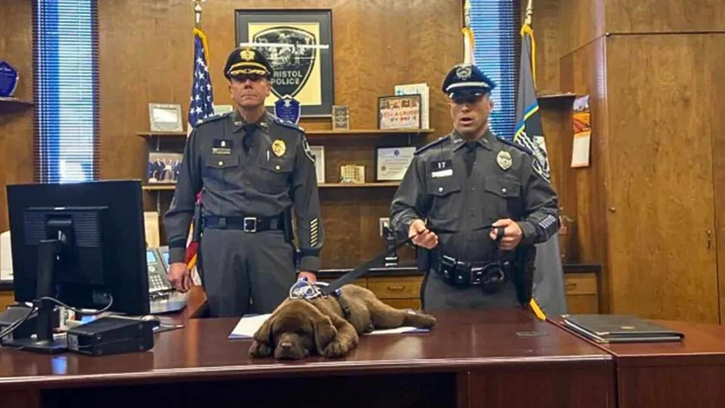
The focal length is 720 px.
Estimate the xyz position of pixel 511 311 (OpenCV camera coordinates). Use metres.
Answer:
(0.46, 0.33, 2.22)

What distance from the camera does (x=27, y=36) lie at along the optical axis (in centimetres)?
434

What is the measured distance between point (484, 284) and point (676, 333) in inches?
33.9

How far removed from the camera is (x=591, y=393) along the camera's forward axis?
1.52m

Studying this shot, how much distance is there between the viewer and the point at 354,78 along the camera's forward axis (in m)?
4.48

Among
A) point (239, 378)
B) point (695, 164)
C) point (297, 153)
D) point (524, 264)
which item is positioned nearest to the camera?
point (239, 378)

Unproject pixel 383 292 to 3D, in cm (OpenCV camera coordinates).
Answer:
(12, 50, 405)

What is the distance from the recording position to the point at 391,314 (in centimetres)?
194

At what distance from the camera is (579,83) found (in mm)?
4355

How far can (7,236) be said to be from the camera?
13.4ft

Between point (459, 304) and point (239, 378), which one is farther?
point (459, 304)

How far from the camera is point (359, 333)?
1847 millimetres

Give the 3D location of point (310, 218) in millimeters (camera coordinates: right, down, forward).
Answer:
(-214, 60, 2953)

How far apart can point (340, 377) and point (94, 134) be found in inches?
123

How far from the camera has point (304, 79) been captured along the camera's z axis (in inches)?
175

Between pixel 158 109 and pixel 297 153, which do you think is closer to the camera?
pixel 297 153

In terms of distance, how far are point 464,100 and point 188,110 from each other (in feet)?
7.71

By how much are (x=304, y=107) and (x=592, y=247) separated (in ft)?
6.34

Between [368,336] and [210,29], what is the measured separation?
3081mm

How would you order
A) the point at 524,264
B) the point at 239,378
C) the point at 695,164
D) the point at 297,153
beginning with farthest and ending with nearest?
the point at 695,164
the point at 297,153
the point at 524,264
the point at 239,378

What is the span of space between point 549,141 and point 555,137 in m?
0.04

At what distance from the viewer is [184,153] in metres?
3.00

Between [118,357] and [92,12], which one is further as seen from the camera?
[92,12]
